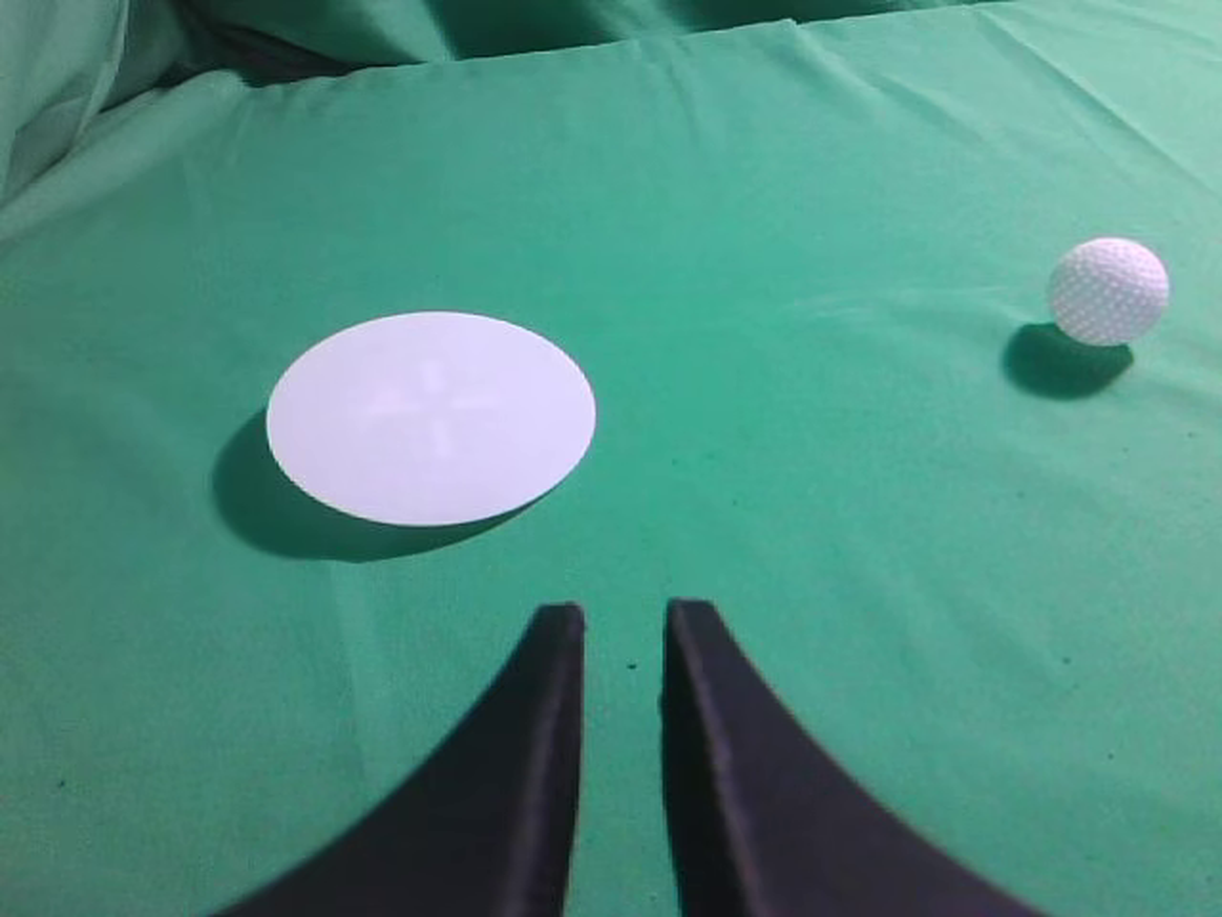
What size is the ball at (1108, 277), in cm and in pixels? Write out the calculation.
Real size: about 3.8 cm
Opposite edges: (1108, 237), (1108, 346)
Apparent size = 346 - 237 = 109 px
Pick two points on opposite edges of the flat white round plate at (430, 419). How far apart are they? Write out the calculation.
Real size: about 10.9 cm
Opposite edges: (266, 419), (594, 419)
Apparent size = 594 - 266 = 328 px
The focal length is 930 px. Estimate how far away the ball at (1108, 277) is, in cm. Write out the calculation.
Depth = focal length * real size / apparent size = 930 * 3.8 / 109 = 32.4 cm
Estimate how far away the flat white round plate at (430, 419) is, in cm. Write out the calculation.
Depth = focal length * real size / apparent size = 930 * 10.9 / 328 = 30.9 cm
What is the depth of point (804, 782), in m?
0.08
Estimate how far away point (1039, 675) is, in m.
0.24
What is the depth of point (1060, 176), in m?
0.42
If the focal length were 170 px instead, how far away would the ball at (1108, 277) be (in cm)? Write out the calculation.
Depth = focal length * real size / apparent size = 170 * 3.8 / 109 = 5.9 cm
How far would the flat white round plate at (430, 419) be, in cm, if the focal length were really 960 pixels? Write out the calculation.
Depth = focal length * real size / apparent size = 960 * 10.9 / 328 = 31.9 cm
